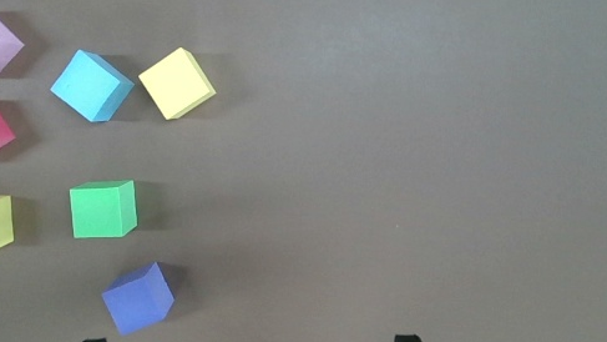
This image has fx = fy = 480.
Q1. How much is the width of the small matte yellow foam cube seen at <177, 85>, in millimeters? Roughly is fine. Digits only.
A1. 64

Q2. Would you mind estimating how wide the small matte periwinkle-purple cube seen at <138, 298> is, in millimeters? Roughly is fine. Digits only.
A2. 75

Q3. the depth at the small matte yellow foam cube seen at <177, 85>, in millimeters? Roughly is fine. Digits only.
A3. 557

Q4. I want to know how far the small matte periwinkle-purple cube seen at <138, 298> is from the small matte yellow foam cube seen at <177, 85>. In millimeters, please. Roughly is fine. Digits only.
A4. 265

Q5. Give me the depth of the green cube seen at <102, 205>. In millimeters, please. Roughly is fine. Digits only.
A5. 579

